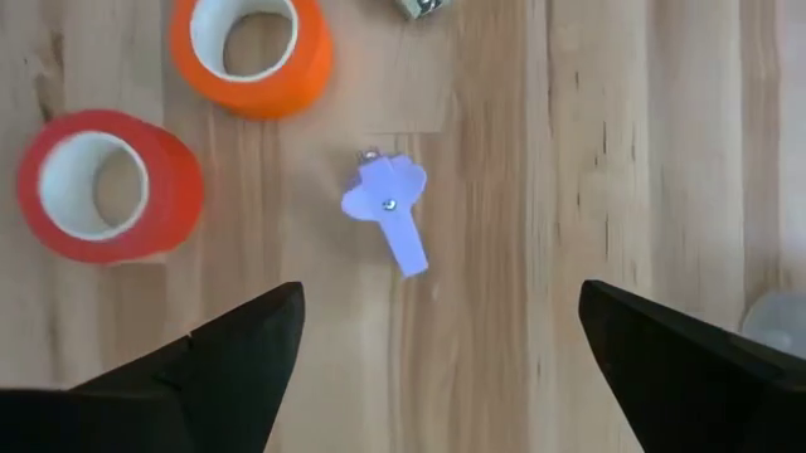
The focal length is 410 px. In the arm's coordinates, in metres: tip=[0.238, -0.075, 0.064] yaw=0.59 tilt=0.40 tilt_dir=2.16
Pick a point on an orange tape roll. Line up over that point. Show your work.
Orange tape roll: pixel (253, 52)
Spot straight below the gripper: (434, 275)
Error right in the picture ≈ -0.084 m
Error up in the picture ≈ 0.102 m
Picture right, in the arm's axes = (cos(yaw), sin(yaw)) = (cos(0.59), sin(0.59)) = (0.831, 0.556)
Picture up, in the arm's axes = (-sin(yaw), cos(yaw)) = (-0.556, 0.831)
Move = error right × picture right + error up × picture up = -0.084 × (0.831, 0.556) + 0.102 × (-0.556, 0.831) = (-0.127, 0.038) m
Goal = tip + move = (0.238, -0.075) + (-0.127, 0.038) = (0.111, -0.037) m
Distance to move = √((-0.127)² + 0.038²) = 0.133 m
Lined up to begin with (within 0.02 m)? 0.133 ≥ 0.02, so no
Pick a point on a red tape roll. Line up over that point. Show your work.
Red tape roll: pixel (107, 183)
Spot straight below the gripper: (434, 275)
Error right in the picture ≈ -0.151 m
Error up in the picture ≈ 0.042 m
Picture right, in the arm's axes = (cos(yaw), sin(yaw)) = (cos(0.59), sin(0.59)) = (0.831, 0.556)
Picture up, in the arm's axes = (-sin(yaw), cos(yaw)) = (-0.556, 0.831)
Move = error right × picture right + error up × picture up = -0.151 × (0.831, 0.556) + 0.042 × (-0.556, 0.831) = (-0.149, -0.049) m
Goal = tip + move = (0.238, -0.075) + (-0.149, -0.049) = (0.089, -0.124) m
Distance to move = √((-0.149)² + (-0.049)²) = 0.157 m
Lined up to begin with (within 0.02 m)? 0.157 ≥ 0.02, so no
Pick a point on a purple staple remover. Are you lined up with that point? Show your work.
Purple staple remover: pixel (392, 219)
Spot straight below the gripper: (434, 275)
Error right in the picture ≈ -0.018 m
Error up in the picture ≈ 0.023 m
Picture right, in the arm's axes = (cos(yaw), sin(yaw)) = (cos(0.59), sin(0.59)) = (0.831, 0.556)
Picture up, in the arm's axes = (-sin(yaw), cos(yaw)) = (-0.556, 0.831)
Move = error right × picture right + error up × picture up = -0.018 × (0.831, 0.556) + 0.023 × (-0.556, 0.831) = (-0.028, 0.009) m
Goal = tip + move = (0.238, -0.075) + (-0.028, 0.009) = (0.210, -0.066) m
Distance to move = √((-0.028)² + 0.009²) = 0.029 m
Lined up (within 0.02 m)? 0.029 ≥ 0.02, so no
